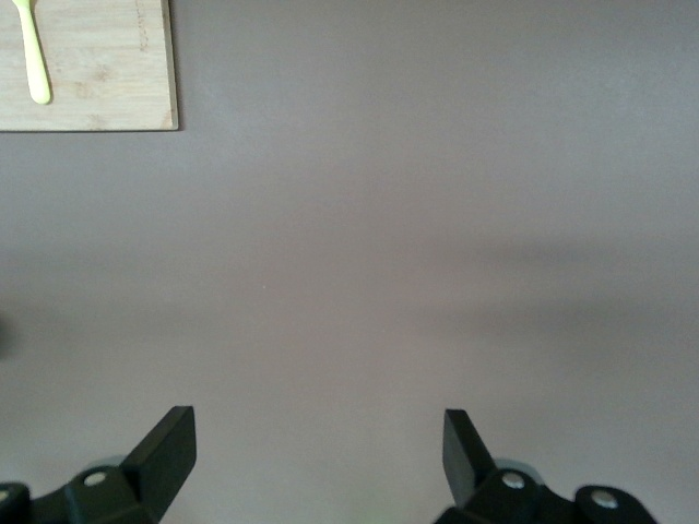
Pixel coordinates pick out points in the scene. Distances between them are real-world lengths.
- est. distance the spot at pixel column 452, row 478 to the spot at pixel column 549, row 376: 50.5 cm
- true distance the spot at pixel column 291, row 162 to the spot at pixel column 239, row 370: 30.1 cm
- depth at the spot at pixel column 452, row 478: 13.4 cm
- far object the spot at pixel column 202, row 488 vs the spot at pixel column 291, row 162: the spot at pixel column 202, row 488
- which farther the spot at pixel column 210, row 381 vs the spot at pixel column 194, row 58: the spot at pixel column 210, row 381
